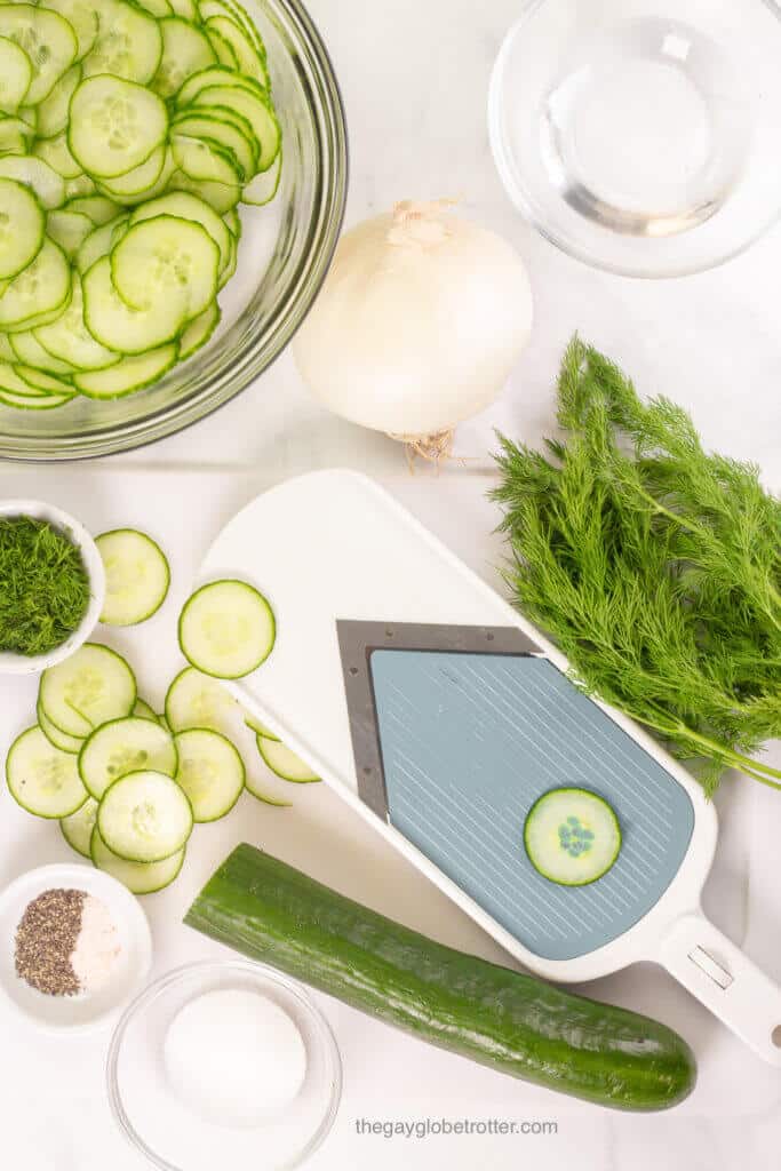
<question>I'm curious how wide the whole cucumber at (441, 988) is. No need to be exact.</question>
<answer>38 mm.</answer>
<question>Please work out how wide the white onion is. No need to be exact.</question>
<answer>96 mm.</answer>
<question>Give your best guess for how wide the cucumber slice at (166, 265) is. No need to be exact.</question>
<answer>42 mm.</answer>
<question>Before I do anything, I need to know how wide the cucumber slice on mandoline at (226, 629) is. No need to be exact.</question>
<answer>42 mm.</answer>
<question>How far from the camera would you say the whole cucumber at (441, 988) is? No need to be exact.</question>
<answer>683 mm.</answer>
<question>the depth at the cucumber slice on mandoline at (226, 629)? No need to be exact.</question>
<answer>695 mm.</answer>
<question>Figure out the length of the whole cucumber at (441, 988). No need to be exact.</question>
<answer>222 mm.</answer>
